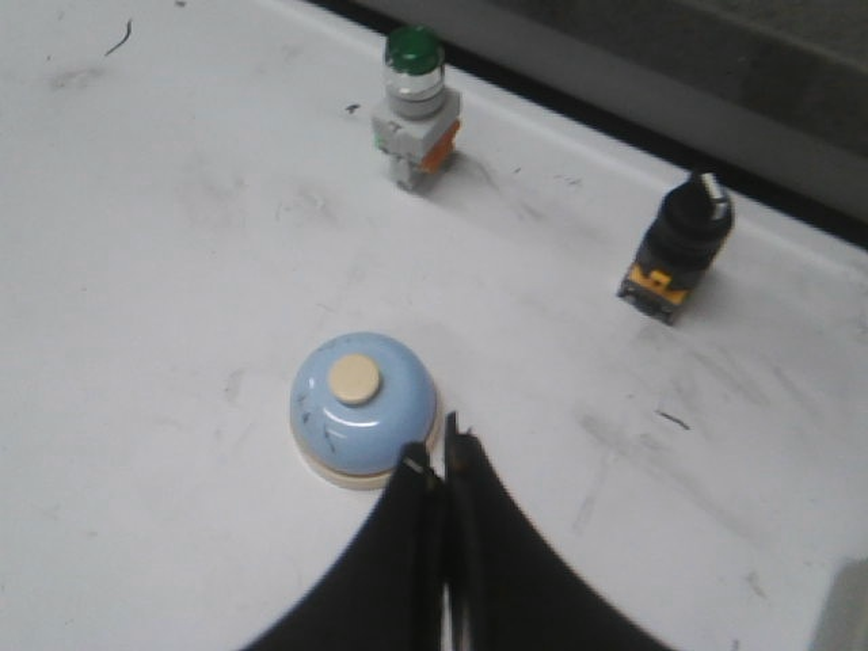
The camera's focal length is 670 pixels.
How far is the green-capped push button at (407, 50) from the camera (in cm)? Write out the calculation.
Actual size ≈ 2.4 cm
Edge pixels: (385, 50), (442, 50)
Size in pixels = 442 − 385 = 57 px
Distance = focal length × actual size / size in pixels = 670 × 2.4 / 57 = 28.2 cm
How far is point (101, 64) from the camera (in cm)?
39.3
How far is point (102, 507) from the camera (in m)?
0.269
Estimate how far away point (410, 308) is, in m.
0.314
